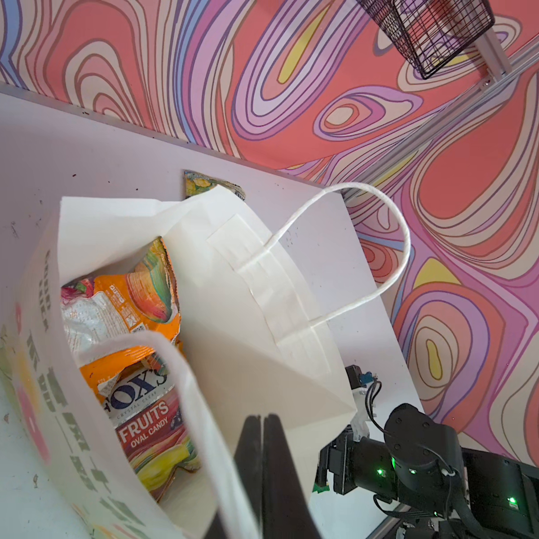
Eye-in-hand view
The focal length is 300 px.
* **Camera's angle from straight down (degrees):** 48°
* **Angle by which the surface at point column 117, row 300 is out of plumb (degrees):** 78°
